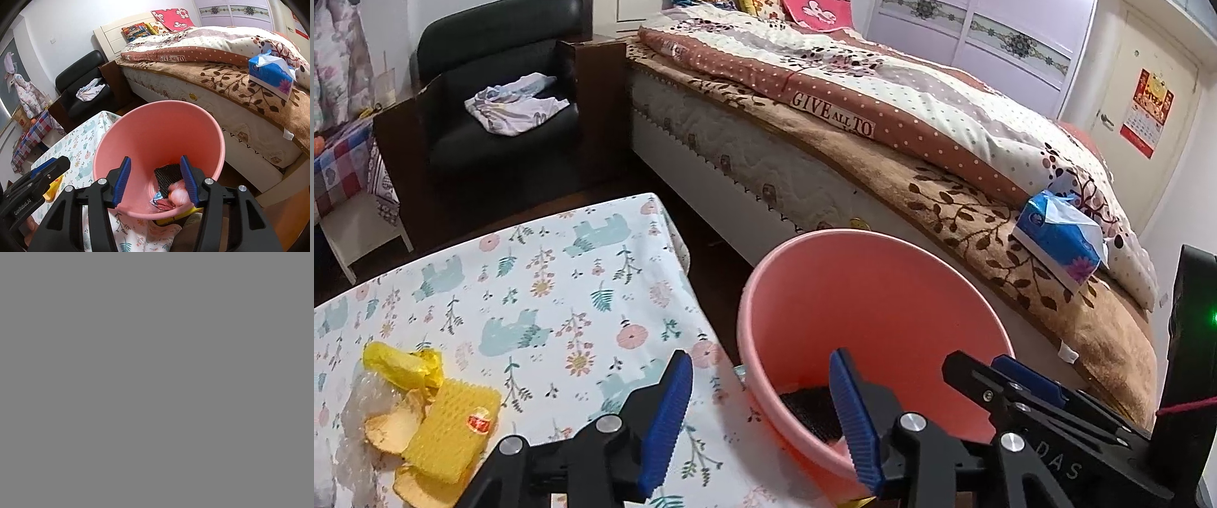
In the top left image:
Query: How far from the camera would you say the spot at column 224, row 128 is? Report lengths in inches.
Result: 15.7in
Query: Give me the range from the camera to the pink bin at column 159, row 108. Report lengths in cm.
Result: 25.8cm
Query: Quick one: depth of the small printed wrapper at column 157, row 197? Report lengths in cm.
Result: 28.9cm
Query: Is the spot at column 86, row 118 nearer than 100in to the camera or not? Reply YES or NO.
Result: YES
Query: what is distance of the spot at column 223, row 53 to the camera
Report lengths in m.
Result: 0.293m
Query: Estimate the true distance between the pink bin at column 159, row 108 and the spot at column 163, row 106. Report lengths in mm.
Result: 11mm
